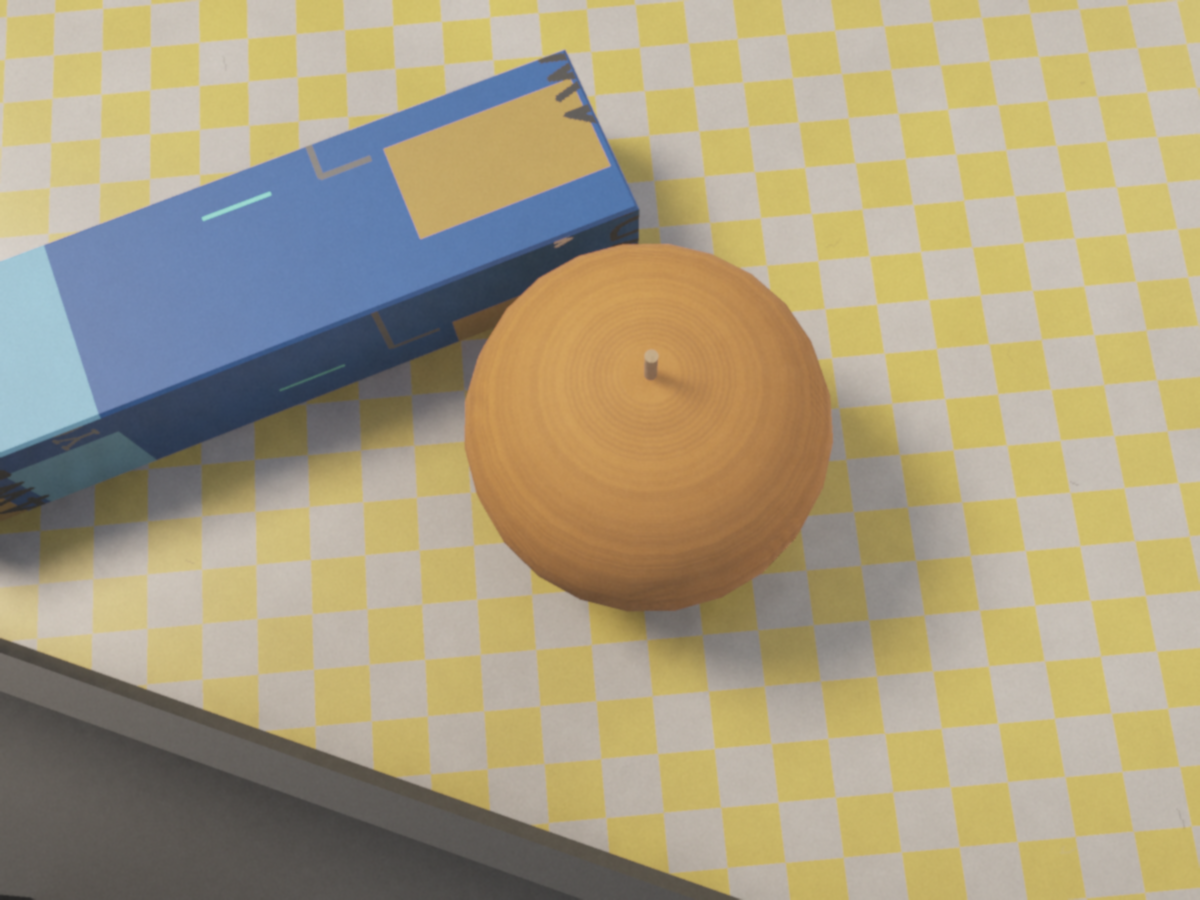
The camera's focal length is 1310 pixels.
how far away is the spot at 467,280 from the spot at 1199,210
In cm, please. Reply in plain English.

The distance from the spot at 1199,210 to the spot at 467,280 is 18.5 cm.

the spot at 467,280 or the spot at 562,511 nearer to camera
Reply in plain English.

Looking at the spot at 467,280 and the spot at 562,511, what sits nearer the lens is the spot at 562,511.

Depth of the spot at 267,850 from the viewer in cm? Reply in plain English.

The spot at 267,850 appears at a camera distance of 29.0 cm.

